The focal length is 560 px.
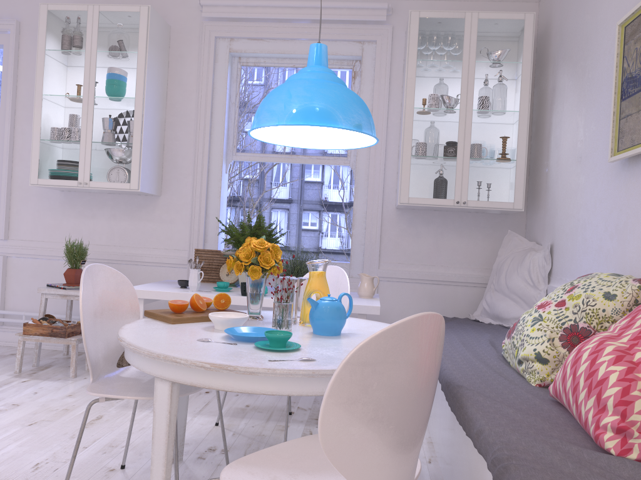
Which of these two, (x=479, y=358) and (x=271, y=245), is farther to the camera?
(x=479, y=358)

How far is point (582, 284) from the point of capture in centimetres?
216

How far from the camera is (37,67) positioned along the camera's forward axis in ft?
13.0

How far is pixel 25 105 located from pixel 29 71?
10.7 inches

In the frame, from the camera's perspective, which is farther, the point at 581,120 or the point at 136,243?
the point at 136,243

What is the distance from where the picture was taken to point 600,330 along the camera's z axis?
1997mm

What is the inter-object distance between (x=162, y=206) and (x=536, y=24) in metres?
3.08

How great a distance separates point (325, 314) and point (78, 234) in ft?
9.99

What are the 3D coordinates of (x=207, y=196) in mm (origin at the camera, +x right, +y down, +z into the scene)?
(-872, -336, 4282)

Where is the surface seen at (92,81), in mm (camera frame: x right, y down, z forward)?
(-1606, -1120, 3917)

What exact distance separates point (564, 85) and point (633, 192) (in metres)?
1.22

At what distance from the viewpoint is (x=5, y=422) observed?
2687 millimetres

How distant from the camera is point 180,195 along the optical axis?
4.26 m

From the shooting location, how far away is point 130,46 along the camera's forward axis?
153 inches

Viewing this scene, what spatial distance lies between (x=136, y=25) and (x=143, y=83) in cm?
41

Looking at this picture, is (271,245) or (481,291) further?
(481,291)

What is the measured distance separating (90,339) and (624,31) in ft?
8.25

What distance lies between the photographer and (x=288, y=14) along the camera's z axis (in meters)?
4.10

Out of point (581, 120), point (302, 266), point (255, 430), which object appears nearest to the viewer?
point (255, 430)

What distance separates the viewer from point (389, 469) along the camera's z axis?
111cm

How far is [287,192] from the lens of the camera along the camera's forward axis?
7.56m

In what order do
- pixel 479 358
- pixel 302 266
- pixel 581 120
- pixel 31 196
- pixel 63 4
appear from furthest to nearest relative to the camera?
pixel 31 196 → pixel 63 4 → pixel 302 266 → pixel 581 120 → pixel 479 358

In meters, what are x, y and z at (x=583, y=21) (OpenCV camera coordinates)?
(1.47, -1.22, 3.09)
